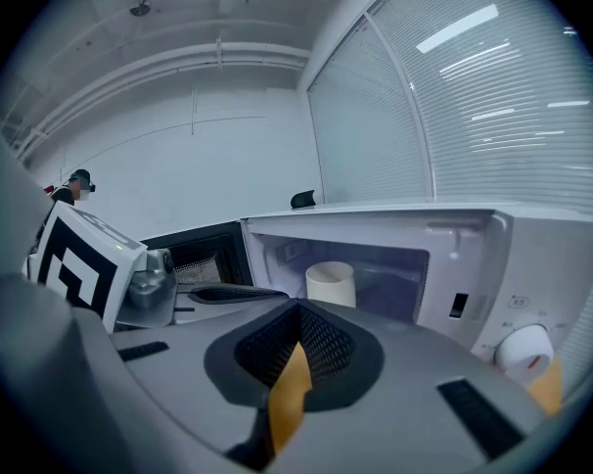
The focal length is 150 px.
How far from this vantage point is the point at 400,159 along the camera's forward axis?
70.4 centimetres

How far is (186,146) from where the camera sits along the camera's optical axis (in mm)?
1317

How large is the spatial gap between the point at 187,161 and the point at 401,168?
2.041 m

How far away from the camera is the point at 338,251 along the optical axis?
488 mm

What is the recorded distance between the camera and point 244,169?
156.8cm

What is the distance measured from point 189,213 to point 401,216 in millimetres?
1882

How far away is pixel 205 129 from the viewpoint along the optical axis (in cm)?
135.1

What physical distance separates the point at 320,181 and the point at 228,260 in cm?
156.9

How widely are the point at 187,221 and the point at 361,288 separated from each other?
180.8 cm

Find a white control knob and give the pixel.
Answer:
[524,352]

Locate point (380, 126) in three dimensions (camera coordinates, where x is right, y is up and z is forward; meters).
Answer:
(0.551, 0.721, 0.750)

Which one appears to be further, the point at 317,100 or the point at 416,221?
the point at 317,100

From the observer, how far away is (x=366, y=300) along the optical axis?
11.90 inches

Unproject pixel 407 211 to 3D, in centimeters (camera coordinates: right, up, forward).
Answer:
(8.3, 1.9, 9.5)

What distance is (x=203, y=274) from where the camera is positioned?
0.869 ft

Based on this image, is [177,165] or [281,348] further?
[177,165]

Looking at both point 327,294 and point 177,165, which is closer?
point 327,294

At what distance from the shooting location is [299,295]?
37.3 cm
